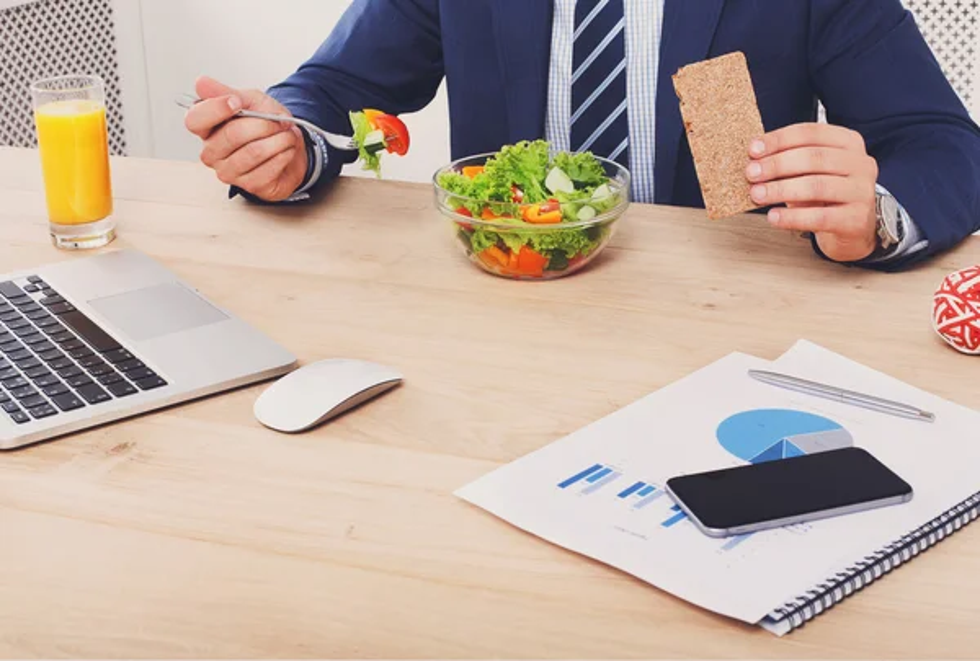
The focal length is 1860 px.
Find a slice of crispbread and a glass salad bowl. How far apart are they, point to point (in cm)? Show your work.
Slice of crispbread: at (721, 129), depth ≈ 143.5 cm
Glass salad bowl: at (538, 222), depth ≈ 143.7 cm
Difference in the image plane ≈ 15.8 cm
Depth difference = 143.7 - 143.5 = 0.2 cm
Straight-line distance = √(difference in the image plane² + depth difference²) = √(15.8² + 0.2²) = 15.8 cm
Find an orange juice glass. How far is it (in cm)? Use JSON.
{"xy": [75, 160], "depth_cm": 152.8}
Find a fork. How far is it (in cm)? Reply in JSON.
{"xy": [283, 118], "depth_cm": 158.9}
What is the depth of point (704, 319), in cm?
140.0
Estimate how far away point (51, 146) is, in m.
1.53
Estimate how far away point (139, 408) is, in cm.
126.0
